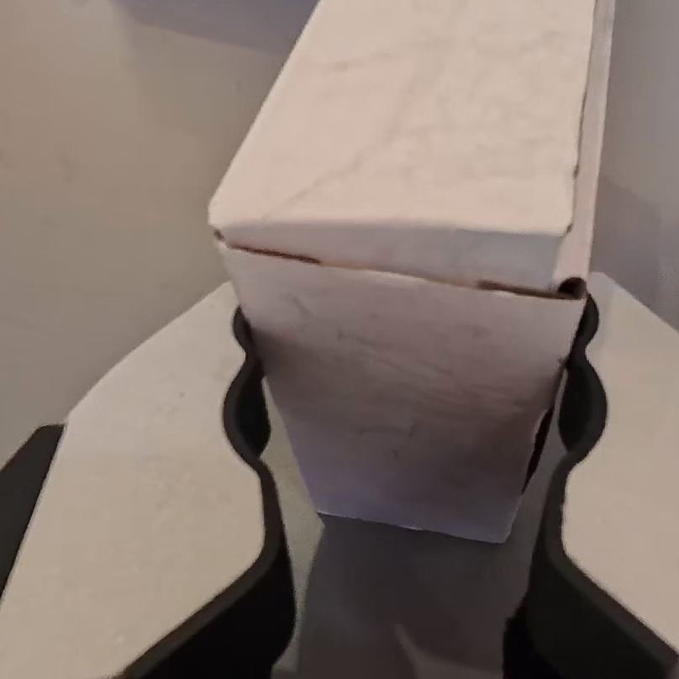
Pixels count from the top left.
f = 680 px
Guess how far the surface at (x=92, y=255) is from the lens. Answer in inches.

9.6 inches.

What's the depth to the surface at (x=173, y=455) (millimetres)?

88 millimetres.

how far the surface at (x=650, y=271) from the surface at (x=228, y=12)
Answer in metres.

0.228 metres.

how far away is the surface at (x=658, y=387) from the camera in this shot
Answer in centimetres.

9.2 centimetres.

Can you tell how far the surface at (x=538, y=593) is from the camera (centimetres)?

7.4 centimetres.

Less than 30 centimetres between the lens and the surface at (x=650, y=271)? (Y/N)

Y.

